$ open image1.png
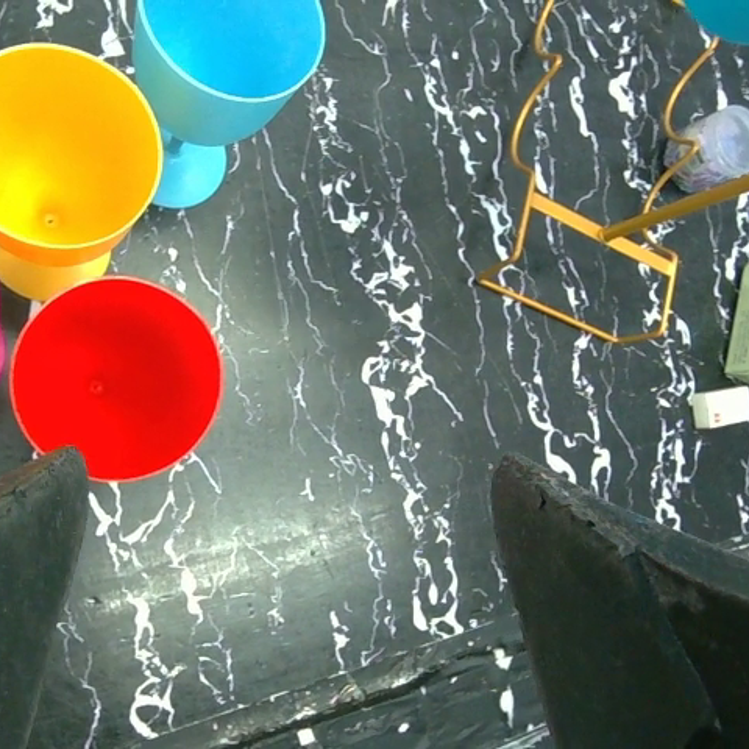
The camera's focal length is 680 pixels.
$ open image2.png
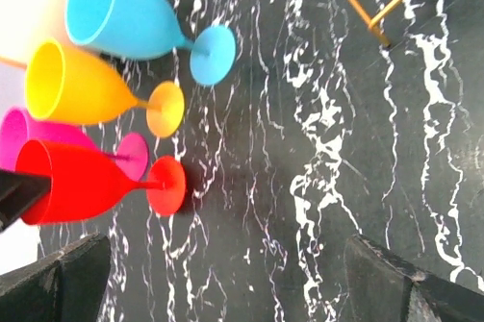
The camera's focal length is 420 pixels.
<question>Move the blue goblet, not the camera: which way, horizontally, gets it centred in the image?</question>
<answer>right</answer>
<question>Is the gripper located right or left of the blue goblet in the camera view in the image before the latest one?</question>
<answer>right</answer>
